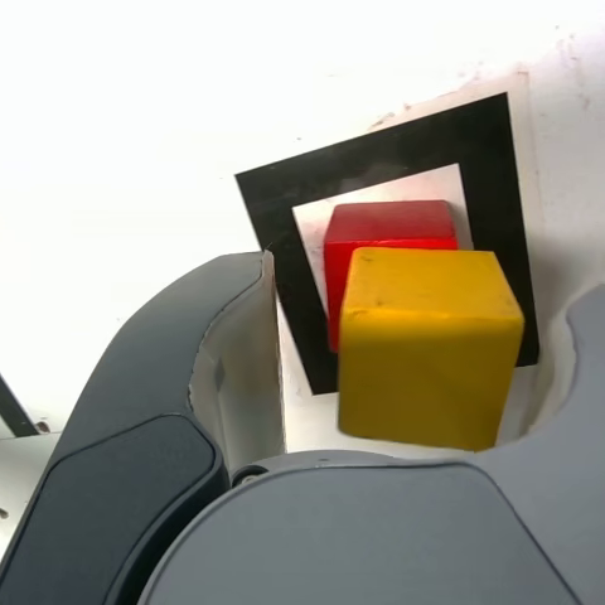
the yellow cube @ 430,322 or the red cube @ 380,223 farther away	The red cube
